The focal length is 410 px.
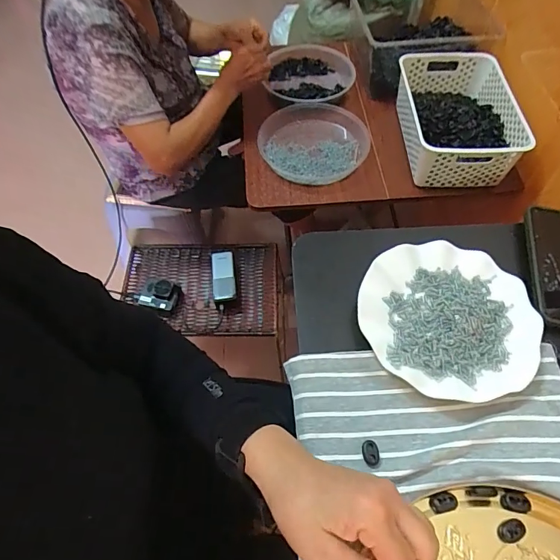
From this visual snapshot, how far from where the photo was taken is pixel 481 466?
375mm

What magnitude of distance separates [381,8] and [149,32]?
79.8cm

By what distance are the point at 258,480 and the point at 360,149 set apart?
0.76 metres

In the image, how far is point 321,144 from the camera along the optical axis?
36.10 inches

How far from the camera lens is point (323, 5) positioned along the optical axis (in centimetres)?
137.8

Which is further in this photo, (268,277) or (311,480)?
(268,277)

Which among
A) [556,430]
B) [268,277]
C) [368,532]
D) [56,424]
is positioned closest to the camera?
[368,532]

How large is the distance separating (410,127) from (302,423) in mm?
729

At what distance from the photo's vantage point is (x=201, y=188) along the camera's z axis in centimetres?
105.0

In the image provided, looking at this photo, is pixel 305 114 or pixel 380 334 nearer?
pixel 380 334

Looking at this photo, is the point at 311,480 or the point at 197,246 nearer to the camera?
the point at 311,480

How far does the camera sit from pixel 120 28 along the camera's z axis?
0.77 metres

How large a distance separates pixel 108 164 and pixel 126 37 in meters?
0.35

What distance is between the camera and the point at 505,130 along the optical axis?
0.84 m

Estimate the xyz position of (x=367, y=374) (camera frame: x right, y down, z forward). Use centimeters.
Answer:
(9.0, 9.7, 42.4)

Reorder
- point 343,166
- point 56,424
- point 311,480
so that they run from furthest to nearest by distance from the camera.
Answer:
point 343,166, point 56,424, point 311,480

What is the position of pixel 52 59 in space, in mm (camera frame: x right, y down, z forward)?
(-446, -432, 808)

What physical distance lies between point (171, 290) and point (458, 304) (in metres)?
0.69

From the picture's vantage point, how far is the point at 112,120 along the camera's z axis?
2.694 feet

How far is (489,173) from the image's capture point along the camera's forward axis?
81.0 cm

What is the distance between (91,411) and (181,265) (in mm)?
726

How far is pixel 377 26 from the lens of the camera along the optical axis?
1323 mm

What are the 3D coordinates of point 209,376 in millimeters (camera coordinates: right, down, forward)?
(-66, 90, 385)
